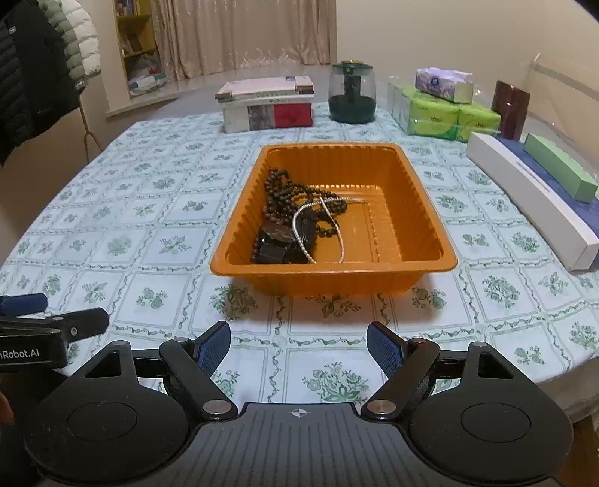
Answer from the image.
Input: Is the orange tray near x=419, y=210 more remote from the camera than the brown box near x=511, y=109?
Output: No
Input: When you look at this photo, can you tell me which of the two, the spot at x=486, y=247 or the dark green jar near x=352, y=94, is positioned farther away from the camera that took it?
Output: The dark green jar near x=352, y=94
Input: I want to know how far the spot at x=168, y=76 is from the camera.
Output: 1730 millimeters
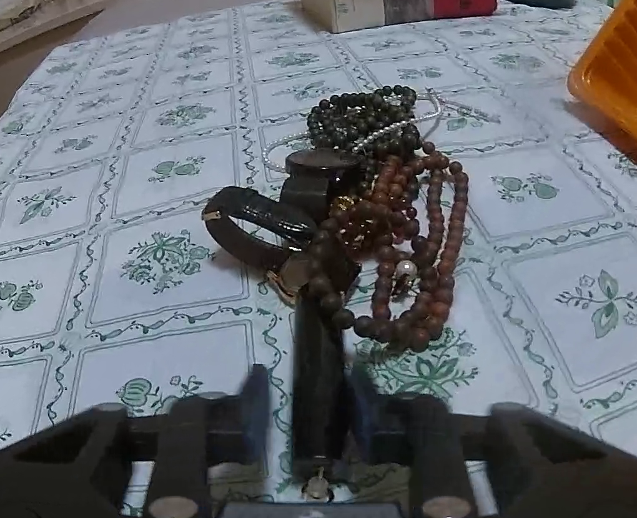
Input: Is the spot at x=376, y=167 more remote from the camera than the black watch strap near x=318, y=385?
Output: Yes
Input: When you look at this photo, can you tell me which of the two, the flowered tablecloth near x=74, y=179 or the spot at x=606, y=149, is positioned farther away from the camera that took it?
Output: The flowered tablecloth near x=74, y=179
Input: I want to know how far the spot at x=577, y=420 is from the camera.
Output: 143 millimeters
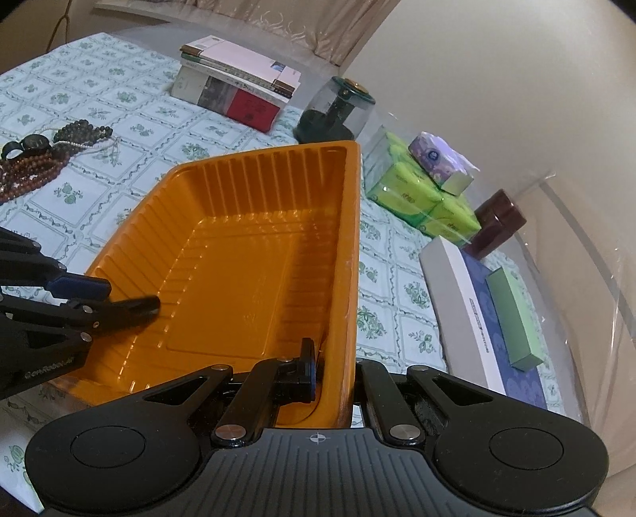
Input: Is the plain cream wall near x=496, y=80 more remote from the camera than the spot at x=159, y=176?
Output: Yes
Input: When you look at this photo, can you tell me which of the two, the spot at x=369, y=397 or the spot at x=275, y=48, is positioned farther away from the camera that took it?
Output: The spot at x=275, y=48
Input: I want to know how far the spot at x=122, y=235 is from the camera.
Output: 189 millimeters
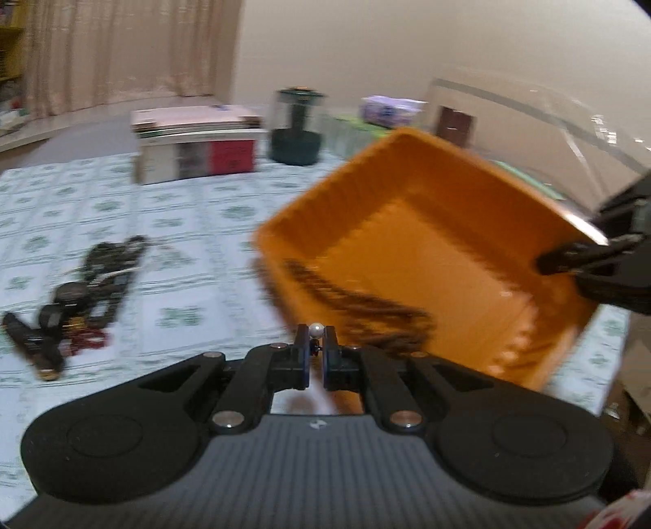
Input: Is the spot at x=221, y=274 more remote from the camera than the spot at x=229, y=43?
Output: No
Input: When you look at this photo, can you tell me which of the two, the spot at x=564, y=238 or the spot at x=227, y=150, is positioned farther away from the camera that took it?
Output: The spot at x=227, y=150
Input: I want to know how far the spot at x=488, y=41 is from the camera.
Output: 1196 millimeters
